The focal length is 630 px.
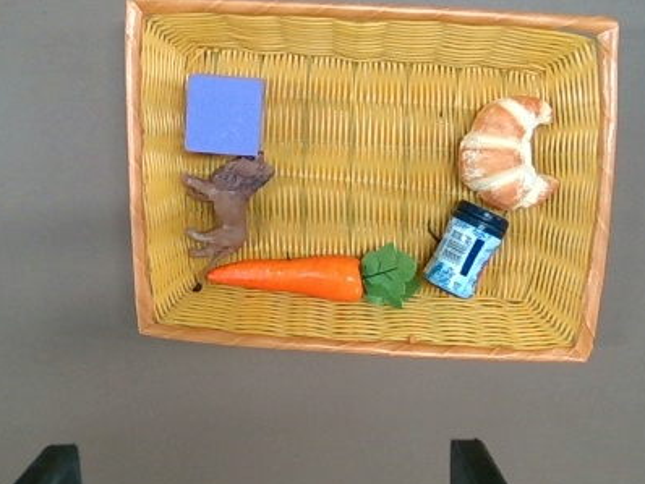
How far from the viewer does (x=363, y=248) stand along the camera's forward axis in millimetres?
582

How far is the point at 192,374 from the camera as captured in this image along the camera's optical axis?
0.608 metres

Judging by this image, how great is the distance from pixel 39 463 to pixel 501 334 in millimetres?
476

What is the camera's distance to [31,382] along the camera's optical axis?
611mm

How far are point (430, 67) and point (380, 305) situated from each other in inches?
8.52

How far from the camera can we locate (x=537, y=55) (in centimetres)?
52.2

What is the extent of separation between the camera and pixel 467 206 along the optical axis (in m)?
0.547

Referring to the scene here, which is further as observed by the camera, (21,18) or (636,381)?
(636,381)

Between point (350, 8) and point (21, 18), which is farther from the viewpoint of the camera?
point (21, 18)

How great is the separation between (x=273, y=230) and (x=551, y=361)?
0.293 metres

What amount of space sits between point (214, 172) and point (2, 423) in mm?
337

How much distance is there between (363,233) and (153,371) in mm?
244

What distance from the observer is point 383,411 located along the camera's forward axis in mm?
614

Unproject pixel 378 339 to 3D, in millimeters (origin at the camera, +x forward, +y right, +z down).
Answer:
(545, 48, 84)

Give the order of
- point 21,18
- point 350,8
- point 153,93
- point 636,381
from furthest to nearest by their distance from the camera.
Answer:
point 636,381, point 21,18, point 153,93, point 350,8

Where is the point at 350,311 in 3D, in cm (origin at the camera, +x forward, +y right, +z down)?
(56.5, 2.5, 6.2)

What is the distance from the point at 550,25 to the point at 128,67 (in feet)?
1.092

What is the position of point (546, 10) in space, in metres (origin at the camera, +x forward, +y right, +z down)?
(0.546, 0.197, -0.204)

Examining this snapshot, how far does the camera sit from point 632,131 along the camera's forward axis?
1.853 feet

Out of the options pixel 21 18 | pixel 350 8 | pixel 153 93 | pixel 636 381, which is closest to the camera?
pixel 350 8

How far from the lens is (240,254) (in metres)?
0.584

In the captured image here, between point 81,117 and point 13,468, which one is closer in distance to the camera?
point 81,117

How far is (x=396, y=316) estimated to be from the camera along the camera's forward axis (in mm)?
565
